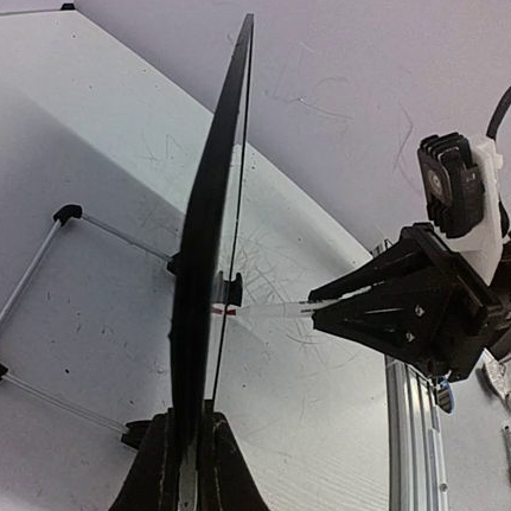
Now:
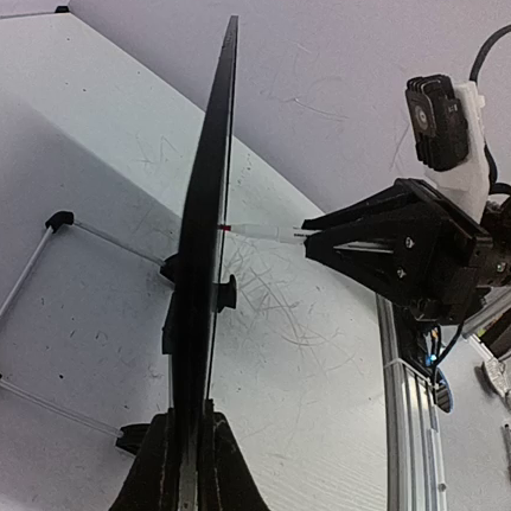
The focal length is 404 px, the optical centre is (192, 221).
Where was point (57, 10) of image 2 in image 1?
[63, 7]
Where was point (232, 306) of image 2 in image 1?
[238, 304]
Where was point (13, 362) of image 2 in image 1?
[19, 356]
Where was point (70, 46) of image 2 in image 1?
[76, 43]
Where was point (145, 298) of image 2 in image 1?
[150, 294]
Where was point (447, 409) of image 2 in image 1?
[448, 410]
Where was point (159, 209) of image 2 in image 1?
[164, 206]
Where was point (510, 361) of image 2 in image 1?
[510, 363]
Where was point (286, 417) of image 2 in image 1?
[290, 415]
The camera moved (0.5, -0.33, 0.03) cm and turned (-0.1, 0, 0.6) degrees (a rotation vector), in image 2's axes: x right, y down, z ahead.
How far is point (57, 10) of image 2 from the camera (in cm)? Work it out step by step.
Same point in image 1: (63, 7)
Lens distortion: too large to triangulate
Estimated depth ≈ 65.5 cm
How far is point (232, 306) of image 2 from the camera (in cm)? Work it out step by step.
Same point in image 1: (238, 304)
Lens distortion: small
Corrected for the turn = (238, 304) rotated by (0.1, 0, -0.6) degrees = (239, 303)
Parallax in x = 239 − 232 = 7 px, too small to triangulate
Estimated depth ≈ 34.8 cm
